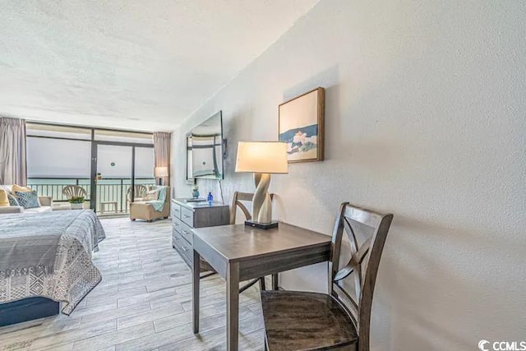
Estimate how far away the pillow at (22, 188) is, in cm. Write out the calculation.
Edges: (10, 189), (31, 189)
Real size ≈ 39.4 cm
Size in the image = 31 - 10 = 21 px
Focal length ≈ 240 px
Distance from the camera = focal length · real size / size in the image = 240 · 39.4 / 21 = 450.3 cm
